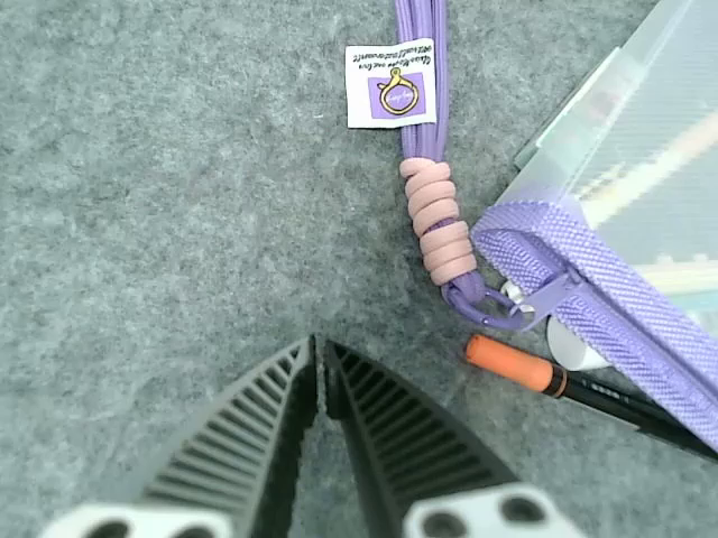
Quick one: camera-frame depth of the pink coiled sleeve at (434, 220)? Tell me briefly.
Depth: 6.1 in.
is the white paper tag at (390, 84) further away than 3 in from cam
Yes
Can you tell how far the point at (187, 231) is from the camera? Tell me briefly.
Roughly 6.0 in.
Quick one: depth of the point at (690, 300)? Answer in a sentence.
I'd say 7.3 in.
